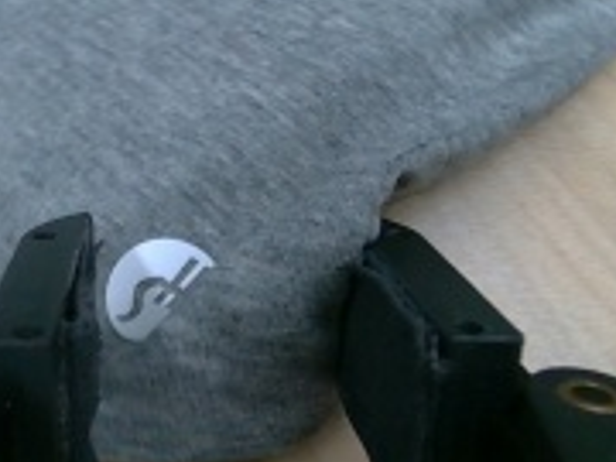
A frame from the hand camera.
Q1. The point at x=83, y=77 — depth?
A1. 0.14 metres

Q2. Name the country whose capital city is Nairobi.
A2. Nairobi is the capital of Kenya.

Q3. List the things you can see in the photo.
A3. There is a grey piece of fabric with a round white logo, two black gripper fingers, and a light wooden surface.

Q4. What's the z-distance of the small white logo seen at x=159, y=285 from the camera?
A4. 0.11 metres

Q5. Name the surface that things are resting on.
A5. A light wooden surface

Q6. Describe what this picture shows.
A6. A black gripper is positioned around a piece of grey fabric with a small white logo, lying on a pale wooden surface.

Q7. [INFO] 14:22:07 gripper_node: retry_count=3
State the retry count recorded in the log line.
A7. The retry count is 3.

